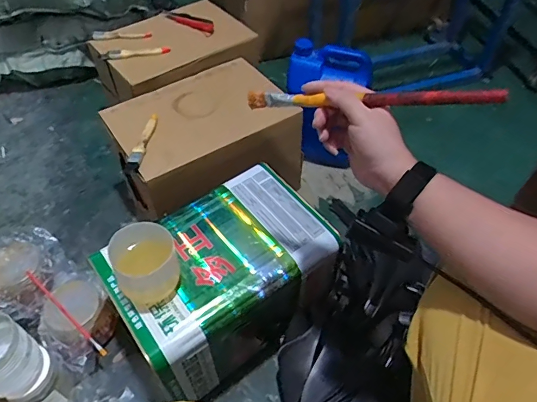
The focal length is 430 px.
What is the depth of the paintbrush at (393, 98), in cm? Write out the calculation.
Edges: (248, 100), (508, 98)
Physical size across the view: about 27.4 cm
Apparent size = sqrt((508 - 248)^2 + (100 - 98)^2) = 260 px
Depth = focal length * physical size / apparent size = 430 * 27.4 / 260 = 45.3 cm
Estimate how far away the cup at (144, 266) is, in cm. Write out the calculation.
Edges: (131, 223), (160, 303)
Physical size across the view: about 12.0 cm
Apparent size = sqrt((160 - 131)^2 + (303 - 223)^2) = 85 px
Depth = focal length * physical size / apparent size = 430 * 12.0 / 85 = 60.7 cm
